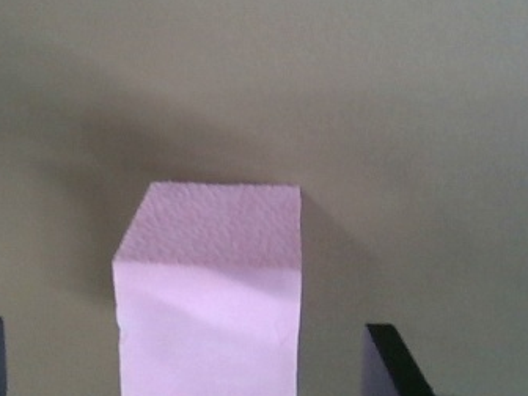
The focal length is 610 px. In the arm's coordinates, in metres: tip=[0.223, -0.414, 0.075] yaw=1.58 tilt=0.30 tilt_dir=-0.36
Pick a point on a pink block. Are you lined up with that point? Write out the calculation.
Pink block: pixel (211, 322)
Going straight down, the gripper lands at: (197, 299)
Error right in the picture ≈ 0.004 m
Error up in the picture ≈ -0.008 m
Picture right, in the arm's axes = (cos(yaw), sin(yaw)) = (cos(1.58), sin(1.58)) = (-0.009, 1.000)
Picture up, in the arm's axes = (-sin(yaw), cos(yaw)) = (-1.000, -0.009)
Move = error right · picture right + error up · picture up = 0.004 · (-0.009, 1.000) + (-0.008) · (-1.000, -0.009) = (0.008, 0.004) m
New position = tip + move = (0.223, -0.414) + (0.008, 0.004) = (0.231, -0.410) m
Distance to move = √(0.008² + 0.004²) = 0.009 m
Lined up (within 0.02 m)? 0.009 < 0.02, so yes
